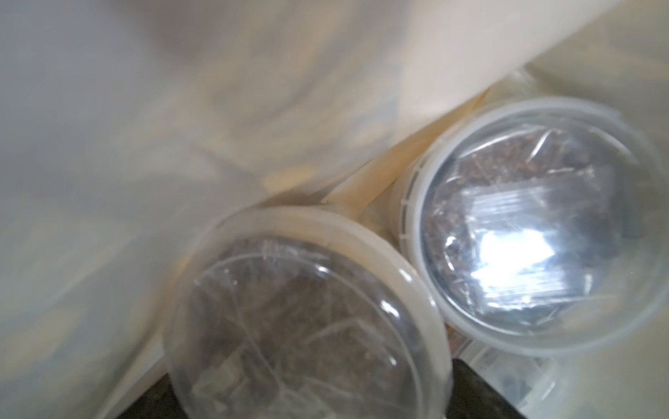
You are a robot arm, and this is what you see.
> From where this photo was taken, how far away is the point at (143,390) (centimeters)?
11.3
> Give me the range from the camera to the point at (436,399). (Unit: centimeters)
7.2
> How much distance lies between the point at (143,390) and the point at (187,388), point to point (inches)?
2.6
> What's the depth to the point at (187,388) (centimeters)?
7.2
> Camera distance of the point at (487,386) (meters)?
0.081
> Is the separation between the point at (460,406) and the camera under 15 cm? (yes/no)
Yes.
